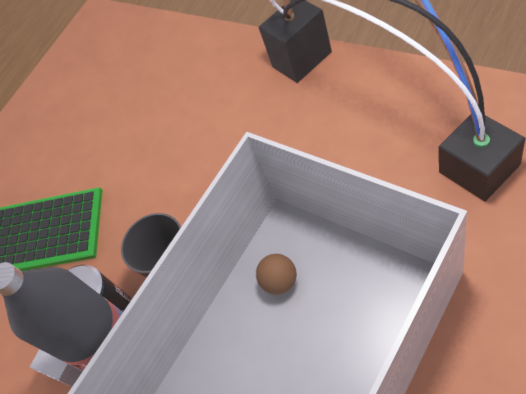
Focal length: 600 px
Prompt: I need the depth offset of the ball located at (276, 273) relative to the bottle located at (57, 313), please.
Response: The ball located at (276, 273) sits 0.172 m further back.

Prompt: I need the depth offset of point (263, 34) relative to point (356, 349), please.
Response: Point (263, 34) sits 0.216 m further back.

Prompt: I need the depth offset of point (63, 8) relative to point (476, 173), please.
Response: Point (63, 8) sits 1.621 m further back.

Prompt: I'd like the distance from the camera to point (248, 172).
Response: Maybe 0.831 m.

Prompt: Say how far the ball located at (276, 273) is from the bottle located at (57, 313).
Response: About 0.293 m apart.

